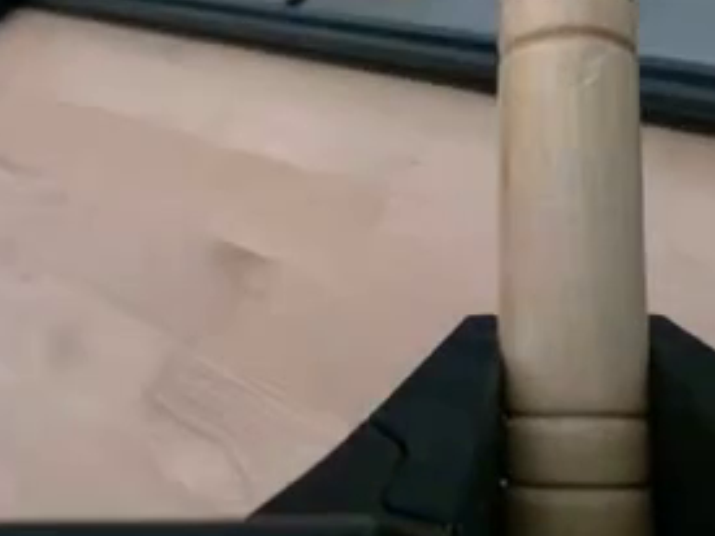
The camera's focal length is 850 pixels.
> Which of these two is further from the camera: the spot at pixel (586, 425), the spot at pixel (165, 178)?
spot at pixel (165, 178)
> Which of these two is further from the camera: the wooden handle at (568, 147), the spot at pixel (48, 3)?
spot at pixel (48, 3)
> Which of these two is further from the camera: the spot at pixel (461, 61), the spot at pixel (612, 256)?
spot at pixel (461, 61)
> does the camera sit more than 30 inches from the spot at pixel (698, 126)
no
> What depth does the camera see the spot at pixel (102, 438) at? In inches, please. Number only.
13.9
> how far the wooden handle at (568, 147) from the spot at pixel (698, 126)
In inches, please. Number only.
9.7
